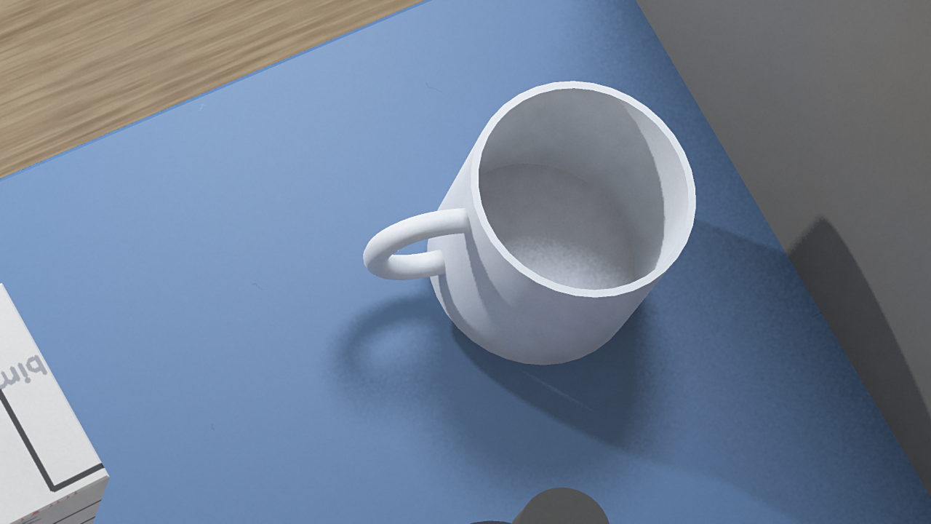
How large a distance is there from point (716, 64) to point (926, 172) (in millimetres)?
140

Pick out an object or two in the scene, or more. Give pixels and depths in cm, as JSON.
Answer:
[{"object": "mug", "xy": [558, 215], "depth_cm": 117.0}]

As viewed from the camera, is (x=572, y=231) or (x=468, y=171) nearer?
(x=468, y=171)

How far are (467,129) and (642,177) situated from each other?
83mm

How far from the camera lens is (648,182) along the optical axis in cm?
113.8

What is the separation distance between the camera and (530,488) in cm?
112.9

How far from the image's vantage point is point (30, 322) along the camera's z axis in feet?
3.634

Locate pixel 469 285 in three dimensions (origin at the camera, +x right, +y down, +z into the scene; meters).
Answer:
(0.002, 0.009, 1.113)

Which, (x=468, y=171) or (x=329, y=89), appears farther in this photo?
(x=329, y=89)

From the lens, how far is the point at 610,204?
1.177m

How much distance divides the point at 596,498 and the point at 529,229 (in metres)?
0.116

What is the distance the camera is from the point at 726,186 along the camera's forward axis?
3.926 feet

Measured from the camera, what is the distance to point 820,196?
1.146m

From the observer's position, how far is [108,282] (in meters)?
1.121

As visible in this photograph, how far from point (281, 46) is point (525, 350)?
0.861m

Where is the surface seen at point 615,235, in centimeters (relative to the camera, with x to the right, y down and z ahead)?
(6.2, -1.1, 117.3)

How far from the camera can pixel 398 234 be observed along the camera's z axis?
1083 mm
